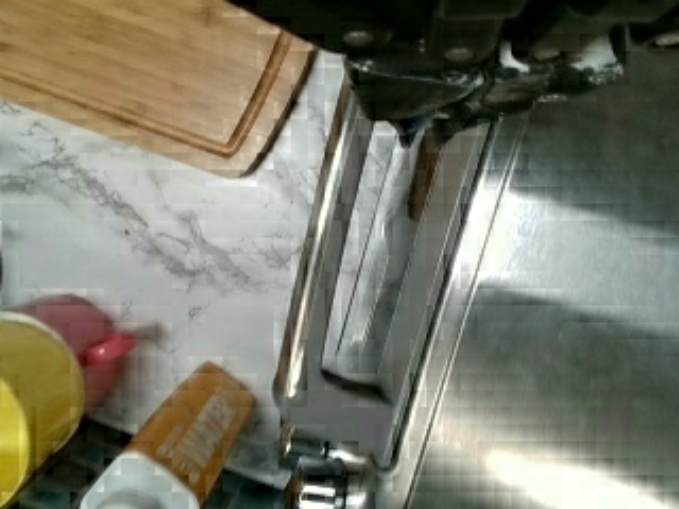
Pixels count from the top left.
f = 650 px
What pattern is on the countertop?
Grey marble veins on white

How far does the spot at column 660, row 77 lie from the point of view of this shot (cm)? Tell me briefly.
Looks like 27.3 centimetres.

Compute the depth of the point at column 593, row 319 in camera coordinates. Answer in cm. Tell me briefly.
About 28.8 centimetres from the camera.

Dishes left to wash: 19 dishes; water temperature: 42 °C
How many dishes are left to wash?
There are 19 dishes left to wash.

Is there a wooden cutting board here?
Yes, there is a wooden cutting board on the counter.

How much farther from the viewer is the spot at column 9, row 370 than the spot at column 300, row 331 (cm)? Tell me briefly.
The spot at column 9, row 370 is 8.3 centimetres farther back.

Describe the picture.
A black gripper hangs over a shiny metal sink area beside a counter holding a wooden board, yellow and pink items, and an orange container with a white end.

